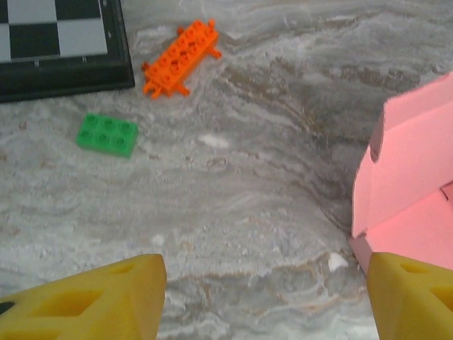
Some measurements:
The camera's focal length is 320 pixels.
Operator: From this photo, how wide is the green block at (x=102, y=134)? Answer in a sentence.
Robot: The width of the green block at (x=102, y=134) is 3.5 centimetres.
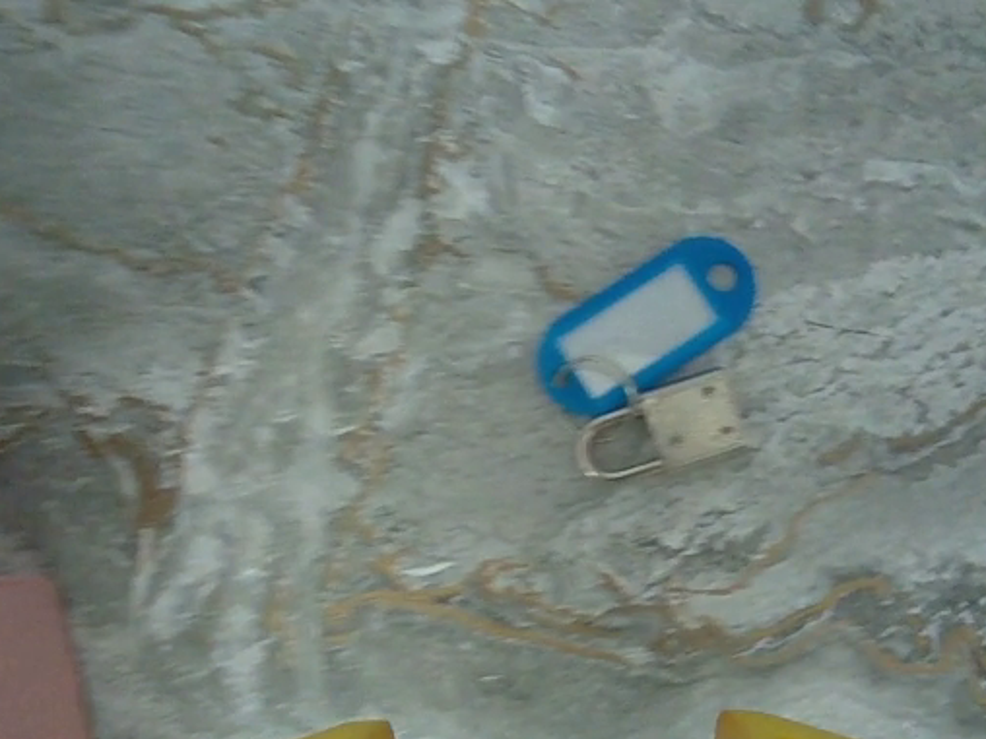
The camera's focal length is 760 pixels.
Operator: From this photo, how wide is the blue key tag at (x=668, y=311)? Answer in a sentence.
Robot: The width of the blue key tag at (x=668, y=311) is 2.2 centimetres.
